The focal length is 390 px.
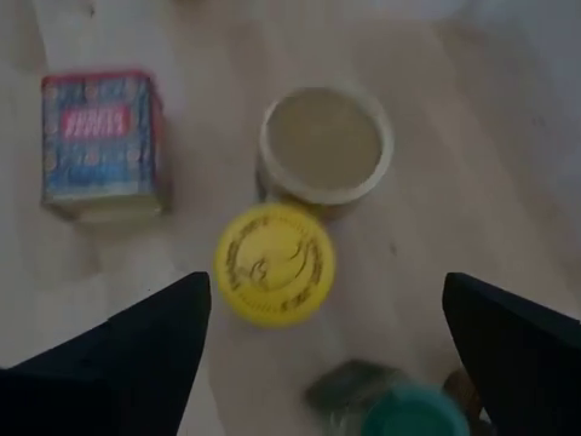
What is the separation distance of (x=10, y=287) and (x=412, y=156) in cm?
28.5

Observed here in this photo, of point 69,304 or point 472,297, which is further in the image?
point 69,304

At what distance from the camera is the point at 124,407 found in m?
0.062

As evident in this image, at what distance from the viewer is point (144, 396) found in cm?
6.9

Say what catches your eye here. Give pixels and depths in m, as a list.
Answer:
- yellow-lidded jar (275, 263): 0.152 m

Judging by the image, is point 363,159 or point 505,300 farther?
point 363,159

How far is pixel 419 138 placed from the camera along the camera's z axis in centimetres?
30.5

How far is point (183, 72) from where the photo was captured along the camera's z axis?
0.970ft

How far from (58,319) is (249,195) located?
14.1 cm

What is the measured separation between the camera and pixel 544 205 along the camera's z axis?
30.2 cm

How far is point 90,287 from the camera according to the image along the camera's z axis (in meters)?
0.244

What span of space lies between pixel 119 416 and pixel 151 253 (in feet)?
0.669

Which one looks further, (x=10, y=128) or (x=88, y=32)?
(x=88, y=32)

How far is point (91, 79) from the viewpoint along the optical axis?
23.3 centimetres

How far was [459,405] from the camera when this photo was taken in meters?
0.228

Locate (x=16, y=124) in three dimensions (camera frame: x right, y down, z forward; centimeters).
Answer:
(-18.9, -6.5, 26.8)

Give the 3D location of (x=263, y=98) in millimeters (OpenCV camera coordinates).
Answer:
(-21, -90, 298)

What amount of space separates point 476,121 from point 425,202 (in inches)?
3.42
